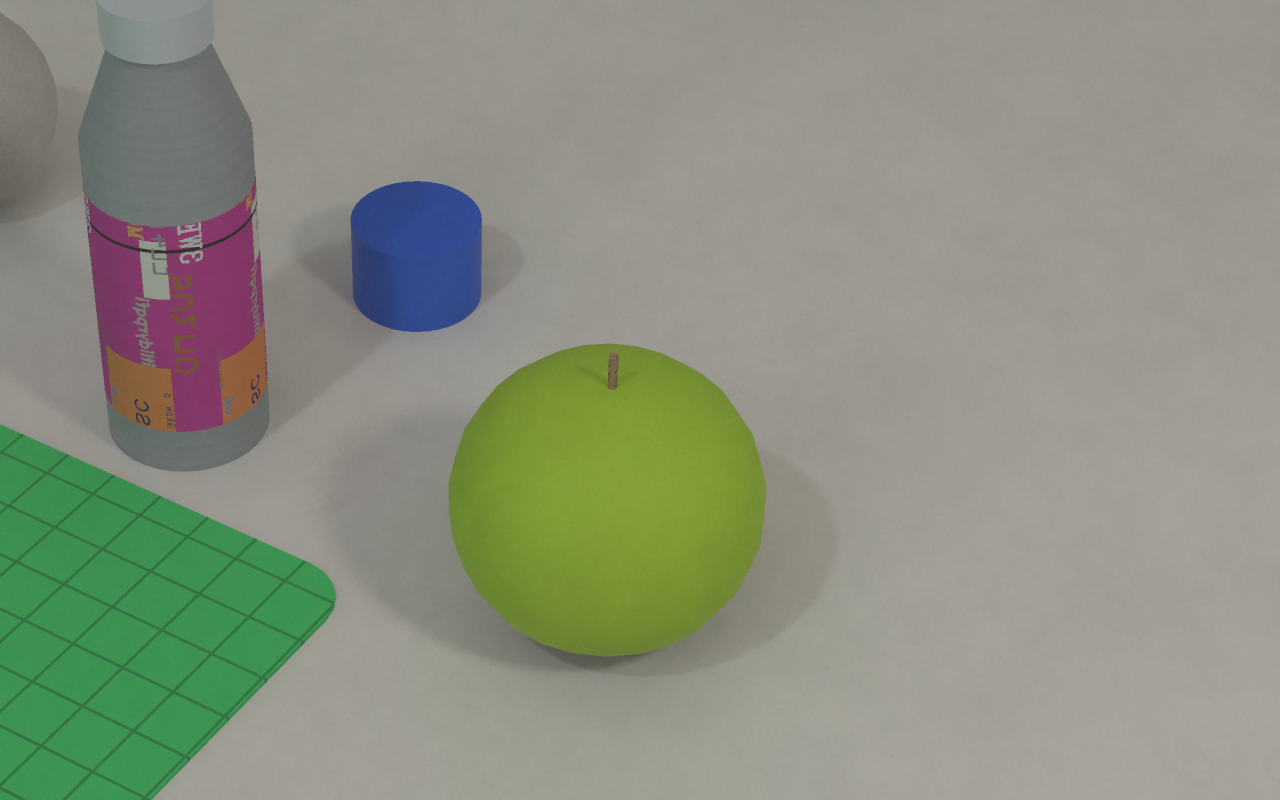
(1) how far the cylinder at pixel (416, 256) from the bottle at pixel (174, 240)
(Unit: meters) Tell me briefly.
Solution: The distance from the cylinder at pixel (416, 256) to the bottle at pixel (174, 240) is 0.105 m.
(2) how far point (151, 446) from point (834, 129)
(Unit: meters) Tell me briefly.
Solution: The distance from point (151, 446) to point (834, 129) is 0.276 m.
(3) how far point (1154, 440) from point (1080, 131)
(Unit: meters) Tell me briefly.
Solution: The distance from point (1154, 440) to point (1080, 131) is 0.162 m.
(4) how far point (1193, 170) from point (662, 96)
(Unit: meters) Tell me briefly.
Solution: The distance from point (1193, 170) to point (662, 96) is 0.182 m.
